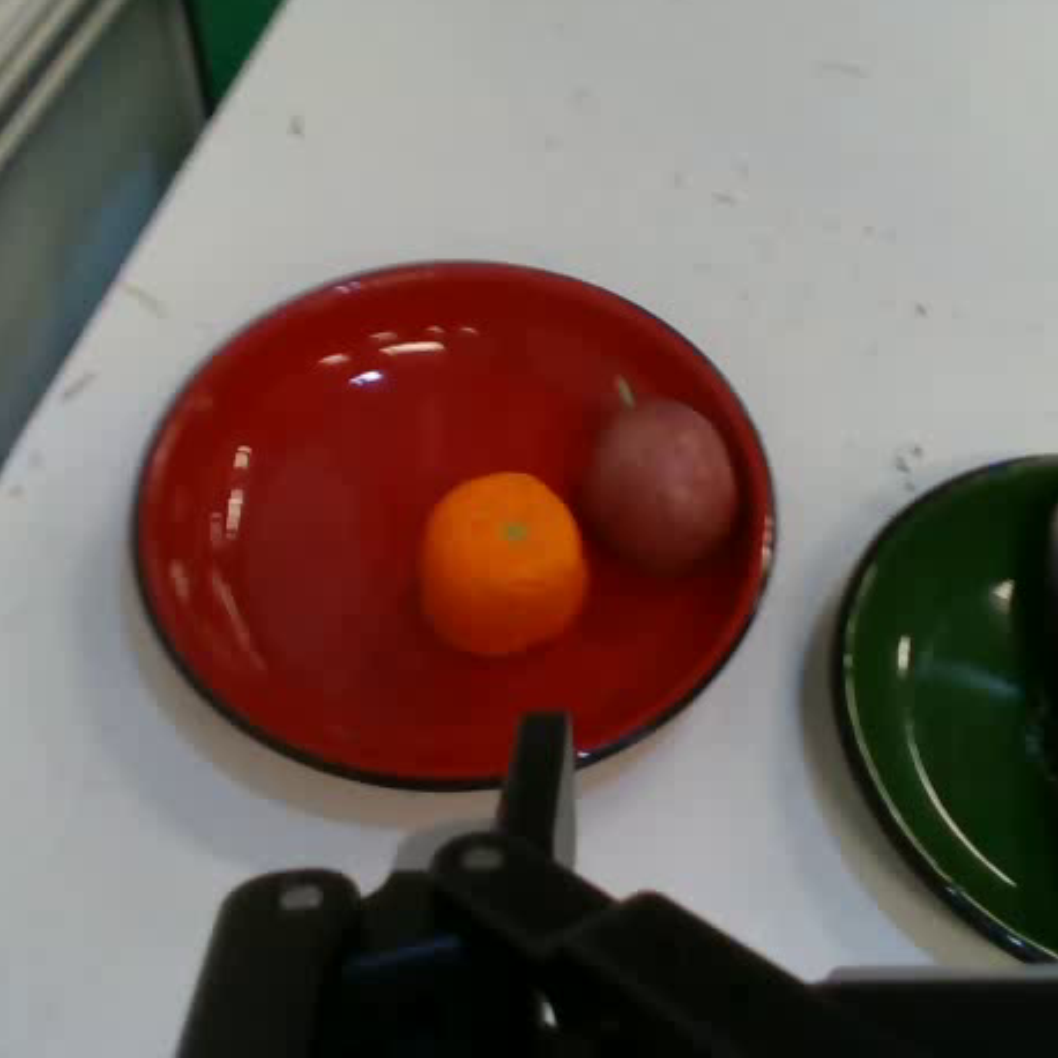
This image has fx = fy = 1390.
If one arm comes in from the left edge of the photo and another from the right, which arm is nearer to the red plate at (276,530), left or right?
Left

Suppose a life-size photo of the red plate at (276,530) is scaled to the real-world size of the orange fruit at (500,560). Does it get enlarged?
No

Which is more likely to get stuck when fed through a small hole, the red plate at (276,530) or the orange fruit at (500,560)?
The red plate

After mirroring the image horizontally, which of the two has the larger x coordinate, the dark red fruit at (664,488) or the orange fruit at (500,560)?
The orange fruit

